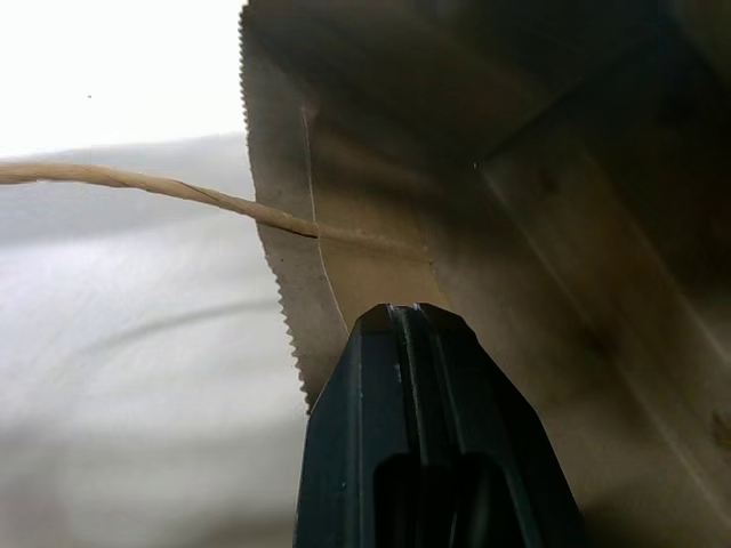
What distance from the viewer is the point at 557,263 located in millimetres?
165

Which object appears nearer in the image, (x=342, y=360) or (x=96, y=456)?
(x=342, y=360)

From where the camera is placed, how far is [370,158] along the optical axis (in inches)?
5.87

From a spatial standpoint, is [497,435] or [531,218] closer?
[497,435]

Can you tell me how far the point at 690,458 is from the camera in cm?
12.9

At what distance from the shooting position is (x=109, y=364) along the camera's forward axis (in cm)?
15.9

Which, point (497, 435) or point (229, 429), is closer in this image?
point (497, 435)

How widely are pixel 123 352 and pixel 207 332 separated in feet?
0.098

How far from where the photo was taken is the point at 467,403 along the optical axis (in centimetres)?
6.4

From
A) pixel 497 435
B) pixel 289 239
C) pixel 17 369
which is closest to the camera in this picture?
pixel 497 435

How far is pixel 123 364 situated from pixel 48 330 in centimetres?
3.4

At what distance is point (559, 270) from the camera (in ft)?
0.538

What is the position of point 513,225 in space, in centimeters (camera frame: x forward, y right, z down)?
(17.0, 5.8, -1.8)

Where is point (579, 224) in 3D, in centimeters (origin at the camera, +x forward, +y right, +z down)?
(16.5, 8.1, -1.8)

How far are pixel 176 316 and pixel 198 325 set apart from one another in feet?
0.033

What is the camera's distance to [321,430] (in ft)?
0.210

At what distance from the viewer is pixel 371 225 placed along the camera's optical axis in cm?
13.4

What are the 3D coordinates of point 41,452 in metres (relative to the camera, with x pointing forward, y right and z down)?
(0.138, -0.100, 0.056)

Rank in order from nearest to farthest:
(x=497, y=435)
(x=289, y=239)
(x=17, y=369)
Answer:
(x=497, y=435) < (x=289, y=239) < (x=17, y=369)

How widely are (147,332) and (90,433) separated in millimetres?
39

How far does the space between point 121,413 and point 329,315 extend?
97mm

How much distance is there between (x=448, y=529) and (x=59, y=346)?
158 millimetres

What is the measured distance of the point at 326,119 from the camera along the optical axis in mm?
138
